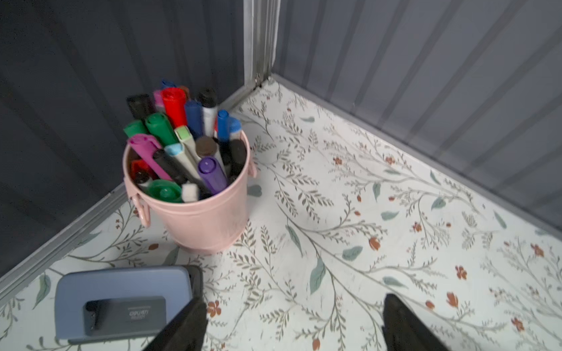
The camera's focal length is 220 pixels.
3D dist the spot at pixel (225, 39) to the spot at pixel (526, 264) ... 53.0 cm.
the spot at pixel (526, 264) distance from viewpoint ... 29.1 cm.
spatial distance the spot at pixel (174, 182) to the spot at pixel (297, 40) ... 34.7 cm.
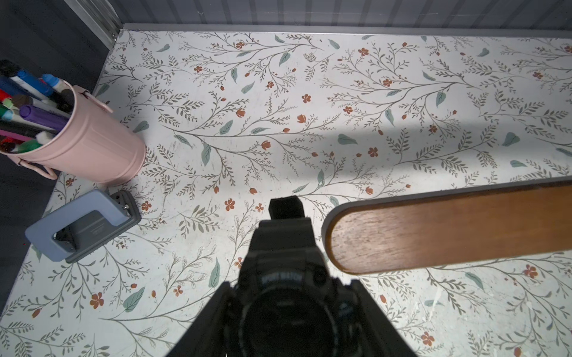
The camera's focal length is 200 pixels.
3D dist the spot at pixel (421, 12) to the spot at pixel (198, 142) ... 48.0 cm.
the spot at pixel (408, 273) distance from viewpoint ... 26.1 cm.
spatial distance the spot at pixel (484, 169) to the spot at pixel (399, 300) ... 22.6 cm.
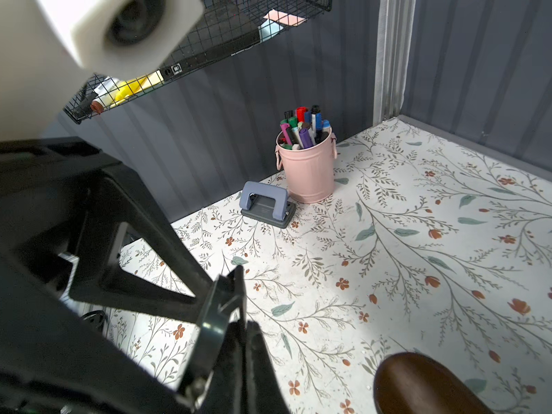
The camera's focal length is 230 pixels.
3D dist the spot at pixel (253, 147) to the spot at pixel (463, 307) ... 44.9 cm.
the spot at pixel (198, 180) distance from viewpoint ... 54.7 cm.
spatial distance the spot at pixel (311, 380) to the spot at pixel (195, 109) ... 46.7 cm.
